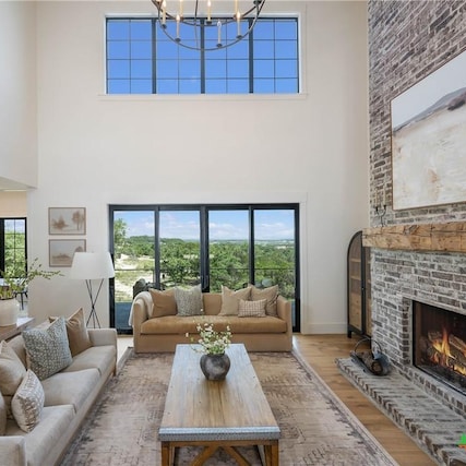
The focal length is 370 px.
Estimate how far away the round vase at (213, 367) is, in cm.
296.7
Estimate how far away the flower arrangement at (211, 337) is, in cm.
310.2
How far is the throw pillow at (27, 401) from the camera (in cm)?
222.5
